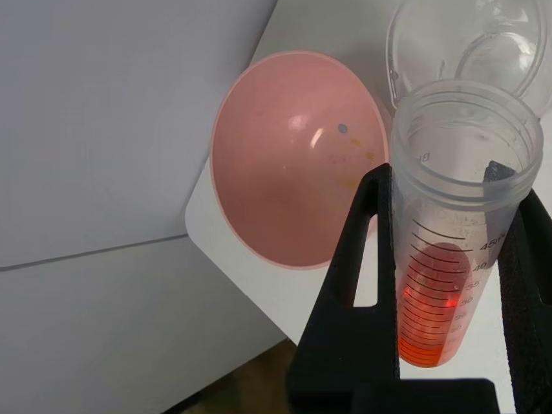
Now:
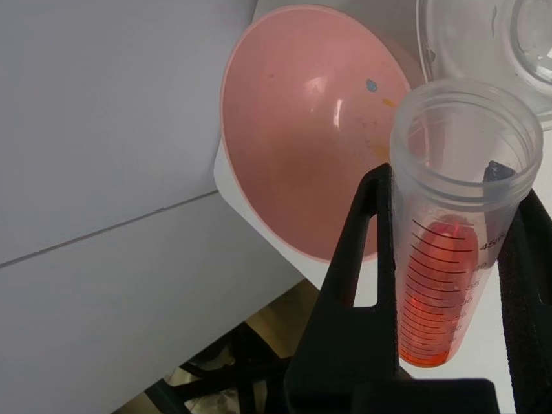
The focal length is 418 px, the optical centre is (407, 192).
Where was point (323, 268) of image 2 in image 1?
[286, 303]
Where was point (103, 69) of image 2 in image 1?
[113, 98]
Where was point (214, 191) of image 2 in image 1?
[183, 235]
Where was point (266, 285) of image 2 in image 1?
[215, 356]
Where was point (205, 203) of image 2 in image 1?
[175, 245]
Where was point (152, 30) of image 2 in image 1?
[160, 72]
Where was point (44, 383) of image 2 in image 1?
out of view
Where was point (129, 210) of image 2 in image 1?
[100, 240]
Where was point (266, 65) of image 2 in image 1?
[256, 103]
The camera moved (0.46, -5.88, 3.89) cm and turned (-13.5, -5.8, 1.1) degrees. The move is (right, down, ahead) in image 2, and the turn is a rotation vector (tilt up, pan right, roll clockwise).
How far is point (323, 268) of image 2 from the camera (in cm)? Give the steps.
In image 1: (286, 303)
Lens distortion: small
Without the rotation = (286, 303) rotated by (13.5, 5.8, -1.1) degrees = (335, 202)
Shift in y = 202 - 268 = -66 px
Pixels from centre = 202 - 192 = 10 px
Depth = (focal length * move down - pixels from centre * move ahead) / shift = (418 * (-5.88) - 10 * 3.89) / (-66) = (-2457.84 - 38.9) / (-66) = -2496.74 / (-66) = 37.8 cm
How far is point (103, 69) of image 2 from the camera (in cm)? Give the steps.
In image 1: (113, 98)
Lens distortion: small
Without the rotation = (113, 98) rotated by (13.5, 5.8, -1.1) degrees = (149, 2)
Shift in y = 2 - 69 = -67 px
Pixels from centre = 2 - 192 = -190 px
Depth = (focal length * move down - pixels from centre * move ahead) / shift = (418 * (-5.88) - (-190) * 3.89) / (-67) = (-2457.84 - (-739.1)) / (-67) = -1718.74 / (-67) = 25.7 cm
